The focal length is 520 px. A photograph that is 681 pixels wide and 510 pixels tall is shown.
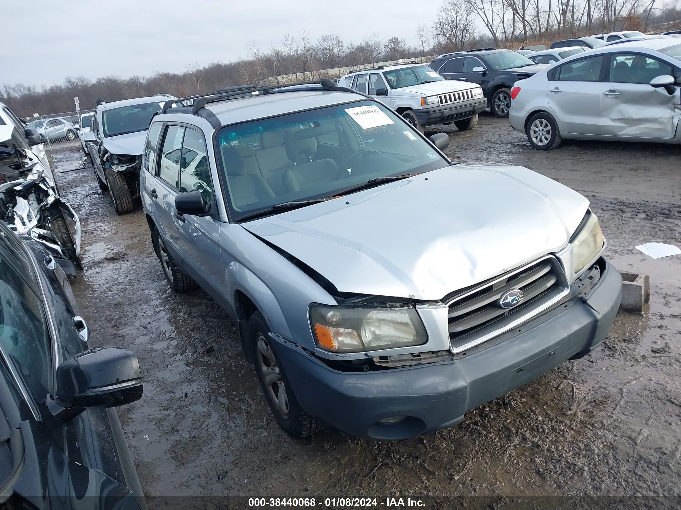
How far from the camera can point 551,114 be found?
346 inches

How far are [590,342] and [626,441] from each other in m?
0.52

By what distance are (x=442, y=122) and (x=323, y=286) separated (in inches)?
397

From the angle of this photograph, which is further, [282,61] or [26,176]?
[282,61]

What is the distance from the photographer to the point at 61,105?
56719mm

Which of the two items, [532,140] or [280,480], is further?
[532,140]

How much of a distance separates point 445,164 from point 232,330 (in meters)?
2.31

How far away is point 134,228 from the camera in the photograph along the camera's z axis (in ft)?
28.4

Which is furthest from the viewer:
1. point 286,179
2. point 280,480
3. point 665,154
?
point 665,154

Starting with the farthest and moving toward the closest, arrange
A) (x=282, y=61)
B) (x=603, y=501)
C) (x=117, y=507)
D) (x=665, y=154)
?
(x=282, y=61), (x=665, y=154), (x=603, y=501), (x=117, y=507)

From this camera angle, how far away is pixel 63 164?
19.0 m

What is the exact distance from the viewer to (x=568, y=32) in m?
43.8

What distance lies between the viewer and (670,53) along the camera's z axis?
7.38 metres

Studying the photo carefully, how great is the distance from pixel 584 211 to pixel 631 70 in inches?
241

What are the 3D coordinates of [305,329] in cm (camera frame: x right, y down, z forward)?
(-16, 34, 239)

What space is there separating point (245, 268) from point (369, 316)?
2.97 ft

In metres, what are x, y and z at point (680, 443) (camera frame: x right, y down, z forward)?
(1.67, 0.93, 2.55)

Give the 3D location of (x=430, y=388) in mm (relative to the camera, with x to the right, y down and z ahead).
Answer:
(389, 578, 2232)

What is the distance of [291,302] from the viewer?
246 cm

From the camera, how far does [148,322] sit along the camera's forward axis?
5078mm

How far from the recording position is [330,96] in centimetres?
406

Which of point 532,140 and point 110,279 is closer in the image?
point 110,279

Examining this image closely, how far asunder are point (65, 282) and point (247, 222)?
4.81ft
